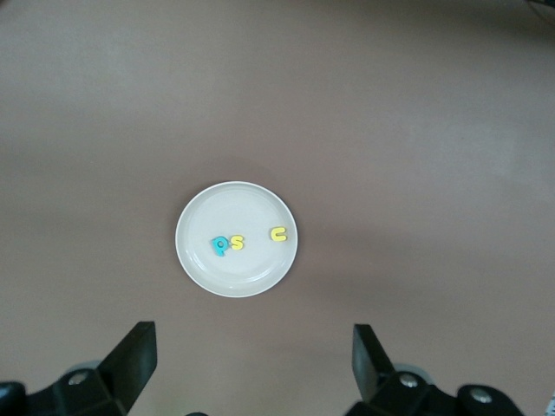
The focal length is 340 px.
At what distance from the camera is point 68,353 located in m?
0.60

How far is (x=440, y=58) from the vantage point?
1.758 feet

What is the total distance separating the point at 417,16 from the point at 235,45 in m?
0.29

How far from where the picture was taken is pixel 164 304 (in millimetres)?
591

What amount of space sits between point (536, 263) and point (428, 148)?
310mm

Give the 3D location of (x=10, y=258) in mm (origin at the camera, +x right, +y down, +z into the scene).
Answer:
(-450, 83, 557)

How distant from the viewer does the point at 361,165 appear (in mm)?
563

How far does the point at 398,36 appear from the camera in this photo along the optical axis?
1.724 ft

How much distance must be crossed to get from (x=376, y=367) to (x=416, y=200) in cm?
51.4

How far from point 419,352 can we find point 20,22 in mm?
862

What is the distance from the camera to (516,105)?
1.834 feet

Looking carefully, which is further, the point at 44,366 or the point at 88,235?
the point at 44,366

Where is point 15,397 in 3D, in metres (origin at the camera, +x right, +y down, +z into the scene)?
(-0.077, 0.055, 0.098)

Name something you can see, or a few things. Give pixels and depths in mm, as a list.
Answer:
- beige plate (234, 204): 557 mm

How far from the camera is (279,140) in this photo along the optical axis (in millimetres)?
546

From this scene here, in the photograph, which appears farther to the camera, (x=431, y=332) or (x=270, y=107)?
(x=431, y=332)

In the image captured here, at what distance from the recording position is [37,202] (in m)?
0.54

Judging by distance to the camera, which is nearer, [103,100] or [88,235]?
[103,100]
